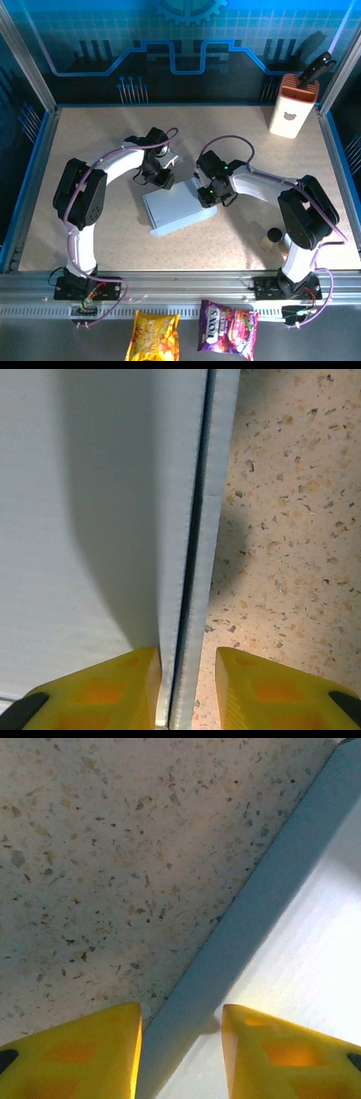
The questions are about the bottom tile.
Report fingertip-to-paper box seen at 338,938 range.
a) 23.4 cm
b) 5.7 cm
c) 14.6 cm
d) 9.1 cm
b
